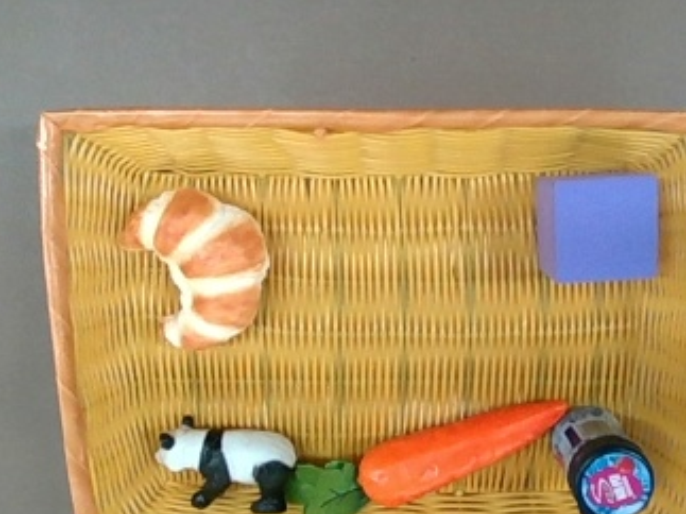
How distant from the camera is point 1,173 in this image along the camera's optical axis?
555mm

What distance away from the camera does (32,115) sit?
550 mm

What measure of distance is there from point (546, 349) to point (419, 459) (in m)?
0.111

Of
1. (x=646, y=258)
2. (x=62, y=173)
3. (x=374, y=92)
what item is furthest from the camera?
(x=374, y=92)

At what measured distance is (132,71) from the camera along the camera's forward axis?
54.2cm

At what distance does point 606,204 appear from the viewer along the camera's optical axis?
46.4cm

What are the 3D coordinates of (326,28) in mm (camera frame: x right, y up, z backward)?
(-10, 145, -531)

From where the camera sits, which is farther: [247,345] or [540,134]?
[247,345]

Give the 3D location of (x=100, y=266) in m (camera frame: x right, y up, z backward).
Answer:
(-0.149, -0.006, -0.525)

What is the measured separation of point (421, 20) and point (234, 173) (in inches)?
6.06

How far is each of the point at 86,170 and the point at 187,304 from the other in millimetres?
101

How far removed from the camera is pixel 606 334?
0.531m

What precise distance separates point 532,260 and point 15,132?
344 millimetres

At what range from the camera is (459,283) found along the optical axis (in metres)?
0.536

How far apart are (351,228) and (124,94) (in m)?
0.169

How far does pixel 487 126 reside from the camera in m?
0.471

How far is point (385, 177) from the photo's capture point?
1.743 ft

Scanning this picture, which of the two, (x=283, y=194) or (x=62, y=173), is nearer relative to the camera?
(x=62, y=173)

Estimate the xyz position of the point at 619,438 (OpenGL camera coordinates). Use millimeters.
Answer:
(162, -106, -467)

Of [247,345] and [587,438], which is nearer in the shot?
[587,438]

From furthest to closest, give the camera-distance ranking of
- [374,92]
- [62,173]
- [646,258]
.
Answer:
[374,92], [62,173], [646,258]

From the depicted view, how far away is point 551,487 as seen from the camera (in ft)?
1.781

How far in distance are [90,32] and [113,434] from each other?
0.255 m
